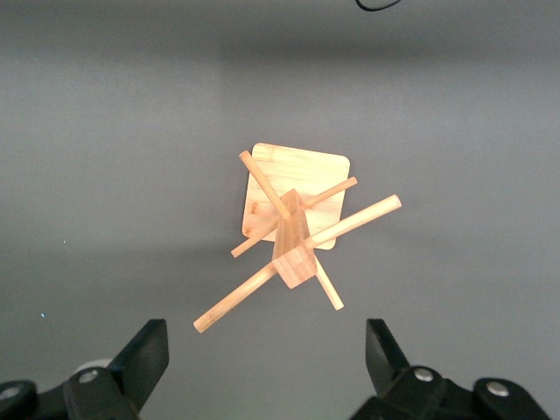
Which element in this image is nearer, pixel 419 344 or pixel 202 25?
pixel 202 25

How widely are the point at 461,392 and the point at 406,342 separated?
1.915 feet

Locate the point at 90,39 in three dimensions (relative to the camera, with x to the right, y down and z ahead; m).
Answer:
(-0.311, -0.278, 0.543)

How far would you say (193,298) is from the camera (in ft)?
2.03

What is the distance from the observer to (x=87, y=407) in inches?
3.46

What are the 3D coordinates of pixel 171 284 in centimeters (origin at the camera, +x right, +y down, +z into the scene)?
(-20.1, 13.3, 61.3)

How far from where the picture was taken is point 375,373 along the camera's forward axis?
0.13 metres

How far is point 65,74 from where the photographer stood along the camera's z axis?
21.77 inches

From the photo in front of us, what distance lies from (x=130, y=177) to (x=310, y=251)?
1.432ft

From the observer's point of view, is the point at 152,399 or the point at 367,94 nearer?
the point at 367,94

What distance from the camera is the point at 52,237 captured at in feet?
1.97

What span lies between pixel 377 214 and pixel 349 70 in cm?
38.2

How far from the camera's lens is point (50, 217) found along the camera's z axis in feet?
1.95

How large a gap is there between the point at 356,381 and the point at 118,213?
1.768ft

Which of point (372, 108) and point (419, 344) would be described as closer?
point (372, 108)

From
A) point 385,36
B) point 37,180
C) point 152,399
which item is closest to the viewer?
point 385,36

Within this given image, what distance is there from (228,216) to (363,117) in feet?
0.93

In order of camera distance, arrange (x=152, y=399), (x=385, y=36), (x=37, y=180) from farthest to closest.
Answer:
(x=152, y=399), (x=37, y=180), (x=385, y=36)

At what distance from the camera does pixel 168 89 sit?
555 millimetres

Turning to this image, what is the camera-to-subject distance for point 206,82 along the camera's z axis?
0.55 metres

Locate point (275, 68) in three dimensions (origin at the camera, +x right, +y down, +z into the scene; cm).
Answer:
(-1.2, -23.1, 54.7)

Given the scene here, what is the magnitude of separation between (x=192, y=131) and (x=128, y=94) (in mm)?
120

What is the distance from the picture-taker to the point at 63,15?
1.764 feet
